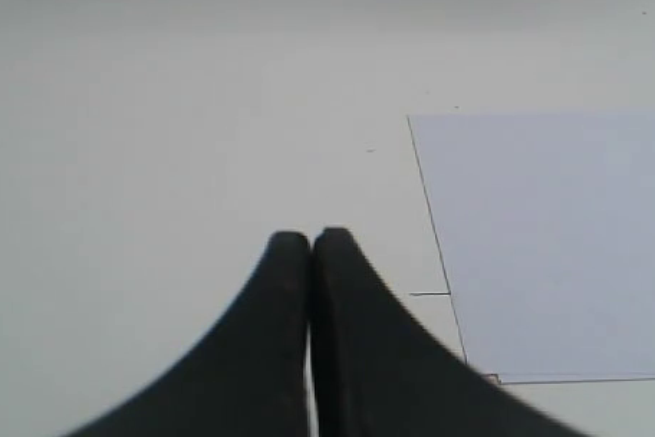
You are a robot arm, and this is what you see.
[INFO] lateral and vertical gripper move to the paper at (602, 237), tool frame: 16 centimeters to the right; 13 centimeters down
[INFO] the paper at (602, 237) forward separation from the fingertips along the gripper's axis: 24 centimeters
